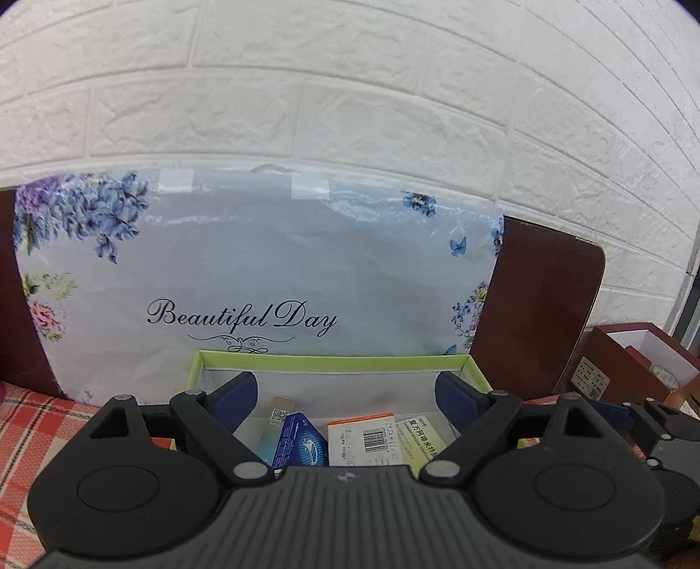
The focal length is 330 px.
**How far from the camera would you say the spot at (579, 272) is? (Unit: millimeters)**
roughly 335 mm

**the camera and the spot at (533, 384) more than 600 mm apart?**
nope

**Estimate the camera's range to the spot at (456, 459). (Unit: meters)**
roughly 0.063 m

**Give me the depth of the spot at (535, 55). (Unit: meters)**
roughly 0.229 m

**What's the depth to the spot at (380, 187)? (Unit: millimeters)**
roughly 266 mm

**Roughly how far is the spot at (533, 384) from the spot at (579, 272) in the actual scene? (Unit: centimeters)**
roughly 17.4 cm

